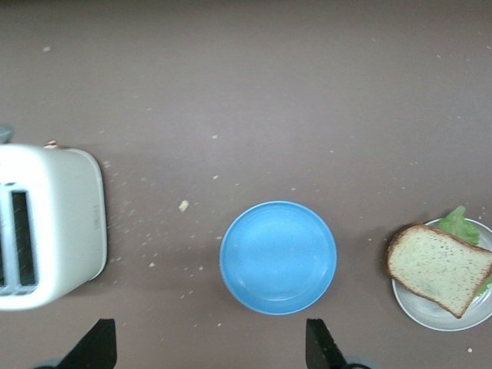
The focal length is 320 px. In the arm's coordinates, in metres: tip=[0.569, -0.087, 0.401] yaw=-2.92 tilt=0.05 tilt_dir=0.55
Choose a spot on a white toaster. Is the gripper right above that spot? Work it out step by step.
White toaster: at (36, 241)
Spot straight below the gripper: (237, 214)
Offset right in the image ≈ -0.259 m
Offset up in the image ≈ -0.009 m
Image right, in the arm's axes = (cos(yaw), sin(yaw)) = (cos(-2.92), sin(-2.92)) = (-0.976, -0.220)
Image up, in the arm's axes = (-sin(yaw), cos(yaw)) = (0.220, -0.976)
Move = offset right × image right + offset up × image up = -0.259 × (-0.976, -0.220) + (-0.009) × (0.220, -0.976) = (0.251, 0.066) m
New position = tip + move = (0.569, -0.087) + (0.251, 0.066) = (0.820, -0.021) m
Length of the move = √(0.251² + 0.066²) = 0.260 m
Lined up (within 0.02 m)? 0.260 ≥ 0.02, so no
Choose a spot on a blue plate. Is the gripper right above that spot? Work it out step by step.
Blue plate: at (278, 253)
Spot straight below the gripper: (237, 214)
Offset right in the image ≈ 0.071 m
Offset up in the image ≈ -0.070 m
Image right, in the arm's axes = (cos(yaw), sin(yaw)) = (cos(-2.92), sin(-2.92)) = (-0.976, -0.220)
Image up, in the arm's axes = (-sin(yaw), cos(yaw)) = (0.220, -0.976)
Move = offset right × image right + offset up × image up = 0.071 × (-0.976, -0.220) + (-0.070) × (0.220, -0.976) = (-0.085, 0.053) m
New position = tip + move = (0.569, -0.087) + (-0.085, 0.053) = (0.484, -0.034) m
Length of the move = √((-0.085)² + 0.053²) = 0.100 m
Lined up (within 0.02 m)? 0.100 ≥ 0.02, so no
